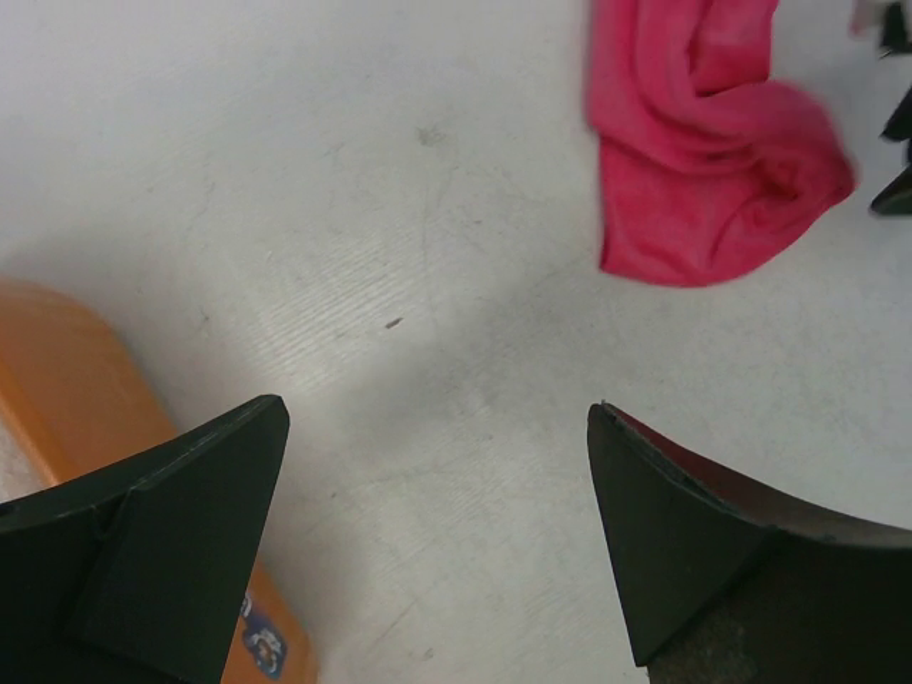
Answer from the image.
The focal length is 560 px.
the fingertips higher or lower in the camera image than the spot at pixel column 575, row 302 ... lower
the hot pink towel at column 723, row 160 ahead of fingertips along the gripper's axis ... 0.27m
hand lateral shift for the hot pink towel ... right 0.19m
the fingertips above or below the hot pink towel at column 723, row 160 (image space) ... below
